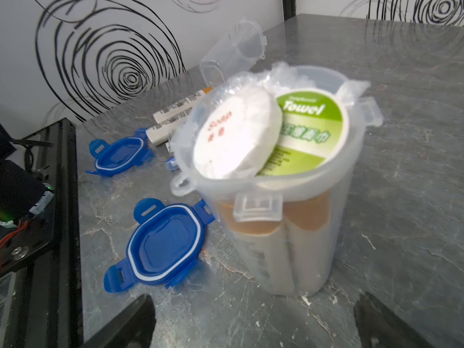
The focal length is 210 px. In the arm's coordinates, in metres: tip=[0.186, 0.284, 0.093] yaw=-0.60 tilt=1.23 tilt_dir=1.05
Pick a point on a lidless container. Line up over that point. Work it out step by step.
Lidless container: pixel (283, 181)
Going straight down, the gripper lands at: (279, 340)
Offset right in the image ≈ 0.019 m
Offset up in the image ≈ 0.018 m
Image right, in the arm's axes = (cos(yaw), sin(yaw)) = (cos(-0.60), sin(-0.60)) = (0.825, -0.565)
Image up, in the arm's axes = (-sin(yaw), cos(yaw)) = (0.565, 0.825)
Move = offset right · image right + offset up · image up = 0.019 · (0.825, -0.565) + 0.018 · (0.565, 0.825) = (0.026, 0.004) m
New position = tip + move = (0.186, 0.284) + (0.026, 0.004) = (0.212, 0.288) m
Length of the move = √(0.026² + 0.004²) = 0.026 m
Lined up already (within 0.02 m)? 0.026 ≥ 0.02, so no
